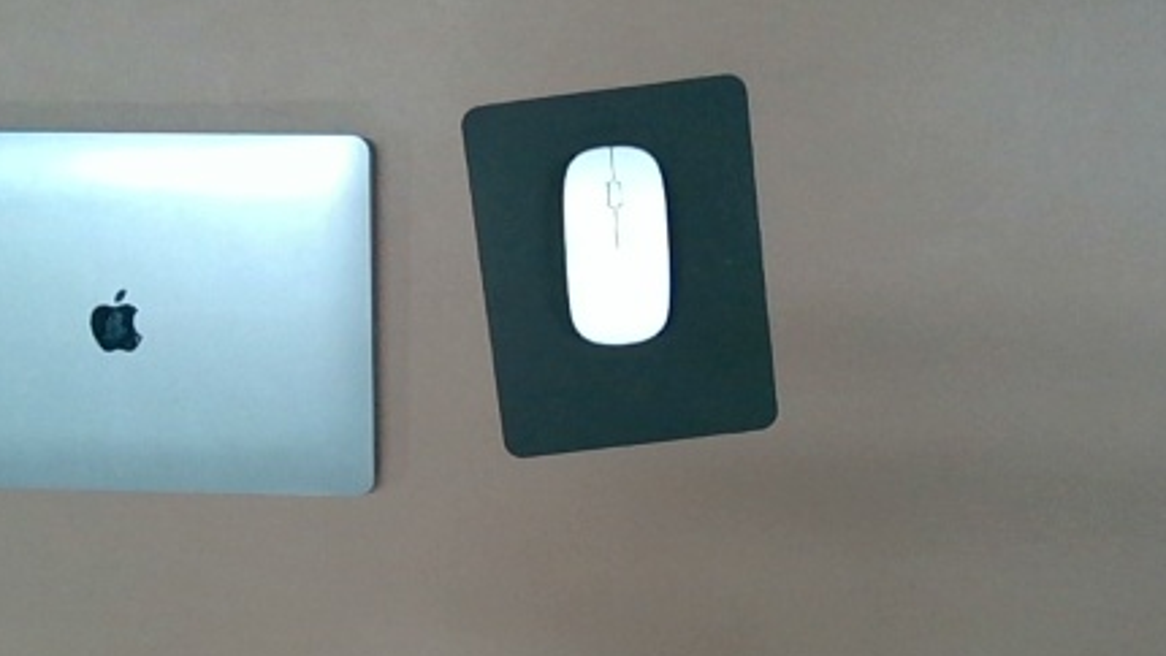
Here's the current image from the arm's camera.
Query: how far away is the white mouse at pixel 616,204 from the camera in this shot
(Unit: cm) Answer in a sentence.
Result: The white mouse at pixel 616,204 is at a depth of 59 centimeters.
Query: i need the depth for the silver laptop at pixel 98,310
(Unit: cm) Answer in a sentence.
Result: The silver laptop at pixel 98,310 is at a depth of 61 centimeters.
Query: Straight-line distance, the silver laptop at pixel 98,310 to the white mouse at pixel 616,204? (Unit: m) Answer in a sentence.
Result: Going straight from the silver laptop at pixel 98,310 to the white mouse at pixel 616,204 covers 0.31 meters.
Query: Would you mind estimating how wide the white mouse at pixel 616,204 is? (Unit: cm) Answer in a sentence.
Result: Side to side, the width of the white mouse at pixel 616,204 is about 6 centimeters.
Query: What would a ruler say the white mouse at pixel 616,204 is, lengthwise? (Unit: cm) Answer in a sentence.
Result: The physical length of the white mouse at pixel 616,204 comes to roughly 11 centimeters.
